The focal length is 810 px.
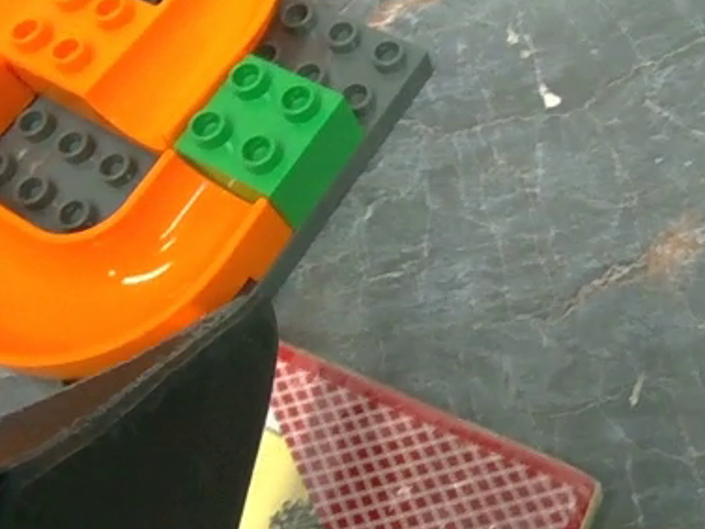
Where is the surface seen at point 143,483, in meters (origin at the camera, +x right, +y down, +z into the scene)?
(-0.024, 0.026, 0.106)

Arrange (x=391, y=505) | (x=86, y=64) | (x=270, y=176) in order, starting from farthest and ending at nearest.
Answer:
1. (x=86, y=64)
2. (x=270, y=176)
3. (x=391, y=505)

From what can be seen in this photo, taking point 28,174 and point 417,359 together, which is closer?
point 417,359

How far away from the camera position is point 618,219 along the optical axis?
0.653 feet

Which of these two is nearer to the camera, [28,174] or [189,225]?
[189,225]

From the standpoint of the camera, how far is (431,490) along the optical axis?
0.17m

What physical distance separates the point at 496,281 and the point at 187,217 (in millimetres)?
76

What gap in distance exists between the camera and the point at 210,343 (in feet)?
0.42

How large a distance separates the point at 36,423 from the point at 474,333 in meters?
0.12

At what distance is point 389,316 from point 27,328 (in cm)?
8.3

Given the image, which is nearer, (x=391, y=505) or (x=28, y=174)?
(x=391, y=505)

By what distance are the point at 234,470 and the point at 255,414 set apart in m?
0.01

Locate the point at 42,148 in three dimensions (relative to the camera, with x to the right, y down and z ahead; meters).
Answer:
(-0.083, -0.032, 0.241)

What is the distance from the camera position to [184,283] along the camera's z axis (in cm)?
19.9

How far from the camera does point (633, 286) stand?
0.19 meters

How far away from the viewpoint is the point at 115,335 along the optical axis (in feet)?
0.65

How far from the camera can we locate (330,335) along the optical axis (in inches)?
8.23

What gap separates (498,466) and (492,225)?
0.223ft

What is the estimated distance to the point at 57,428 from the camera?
0.10 meters

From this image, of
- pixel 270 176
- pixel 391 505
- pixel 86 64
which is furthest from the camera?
pixel 86 64

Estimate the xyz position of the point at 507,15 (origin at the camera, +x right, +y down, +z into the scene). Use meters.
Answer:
(0.046, -0.074, 0.234)

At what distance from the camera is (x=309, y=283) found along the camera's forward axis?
8.52 inches

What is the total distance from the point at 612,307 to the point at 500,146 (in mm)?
55
